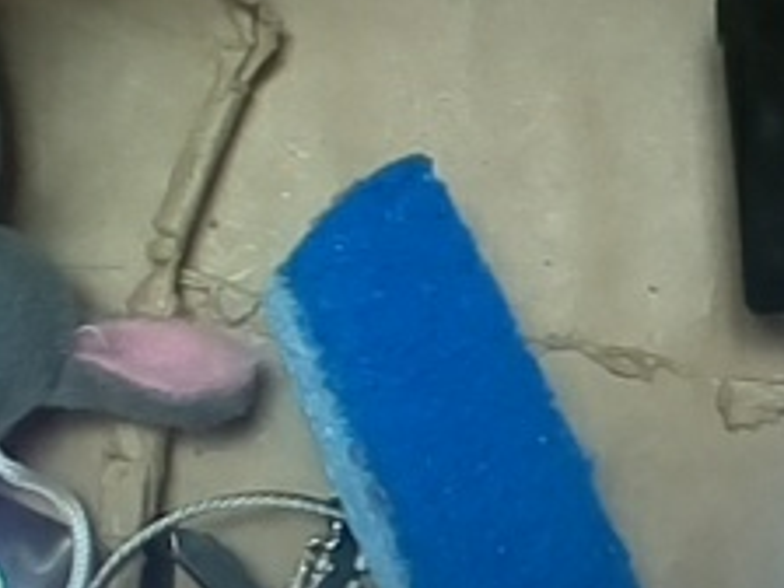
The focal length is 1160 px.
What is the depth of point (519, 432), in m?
0.142
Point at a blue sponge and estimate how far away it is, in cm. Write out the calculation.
Pixel: (456, 460)
Edges: (356, 520), (569, 431)
Apparent span = √((569 - 356)² + (520 - 431)²) = 231 px
Actual span ≈ 2.9 cm
Distance = focal length × actual span / apparent span = 1160 × 2.9 / 231 = 14.6 cm
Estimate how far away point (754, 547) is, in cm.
15.8
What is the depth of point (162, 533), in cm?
15.5
